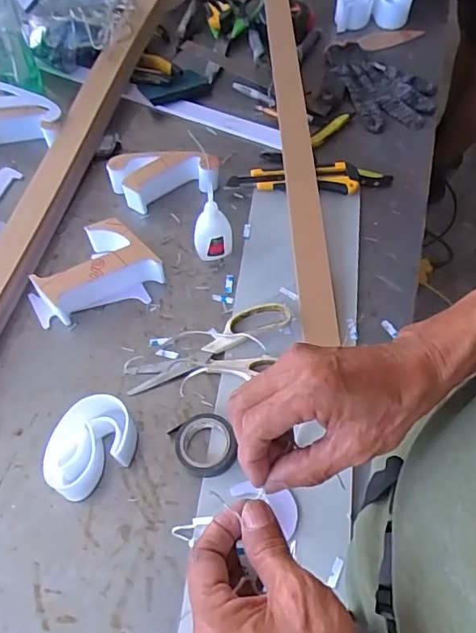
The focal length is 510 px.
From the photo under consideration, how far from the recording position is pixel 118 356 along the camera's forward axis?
1.792ft

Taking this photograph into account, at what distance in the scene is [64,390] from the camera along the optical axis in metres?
0.529

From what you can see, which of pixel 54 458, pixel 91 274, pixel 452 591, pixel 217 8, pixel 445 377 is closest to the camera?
pixel 452 591

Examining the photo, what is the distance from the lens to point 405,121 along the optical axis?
74.0cm

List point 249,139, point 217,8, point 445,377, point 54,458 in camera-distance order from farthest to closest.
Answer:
point 217,8 → point 249,139 → point 54,458 → point 445,377

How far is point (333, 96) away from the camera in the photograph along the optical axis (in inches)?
29.01

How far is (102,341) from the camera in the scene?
1.828 ft

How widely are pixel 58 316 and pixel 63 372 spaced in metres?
0.066

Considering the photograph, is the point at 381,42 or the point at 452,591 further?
the point at 381,42

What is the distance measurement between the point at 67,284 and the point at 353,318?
31.4 centimetres

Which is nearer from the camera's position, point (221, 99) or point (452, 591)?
point (452, 591)

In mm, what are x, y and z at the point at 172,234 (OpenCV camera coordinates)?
(-83, -104, 635)

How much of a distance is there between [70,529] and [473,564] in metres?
0.346

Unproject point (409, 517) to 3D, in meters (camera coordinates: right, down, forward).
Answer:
(0.102, 0.120, 0.303)

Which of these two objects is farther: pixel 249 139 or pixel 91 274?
pixel 249 139

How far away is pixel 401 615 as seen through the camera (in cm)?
28.4

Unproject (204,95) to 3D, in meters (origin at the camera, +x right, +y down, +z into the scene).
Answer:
(-0.050, -0.327, 0.751)

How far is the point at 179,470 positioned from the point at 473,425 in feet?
0.913

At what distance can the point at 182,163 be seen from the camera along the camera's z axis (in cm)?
64.8

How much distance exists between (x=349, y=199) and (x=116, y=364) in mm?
354

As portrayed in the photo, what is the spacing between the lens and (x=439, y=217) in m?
1.592

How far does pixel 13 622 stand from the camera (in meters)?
0.418

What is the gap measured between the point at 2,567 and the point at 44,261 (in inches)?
13.26
